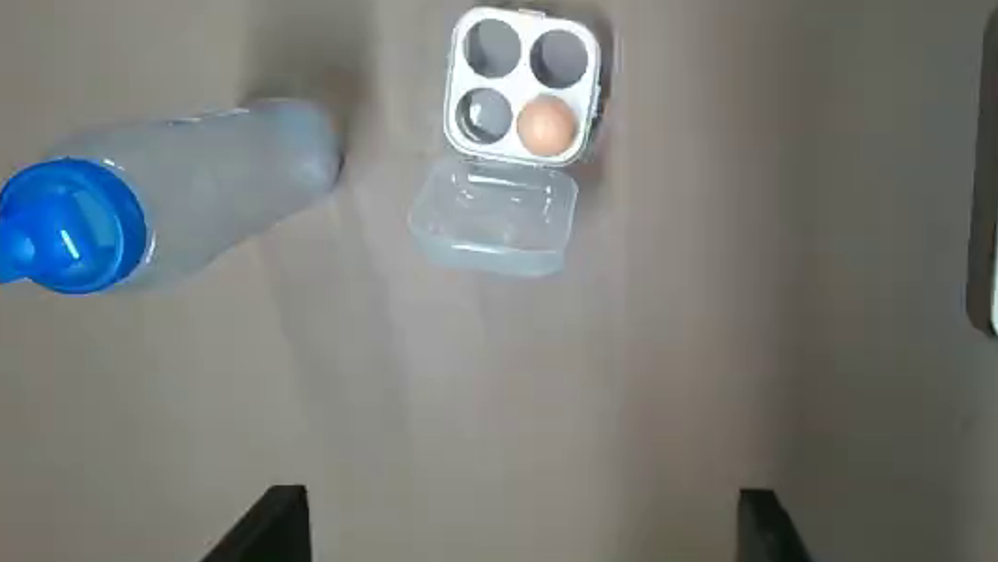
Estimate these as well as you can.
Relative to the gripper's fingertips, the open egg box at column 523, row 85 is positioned 28 millimetres to the left, 129 millimetres up and 367 millimetres forward.
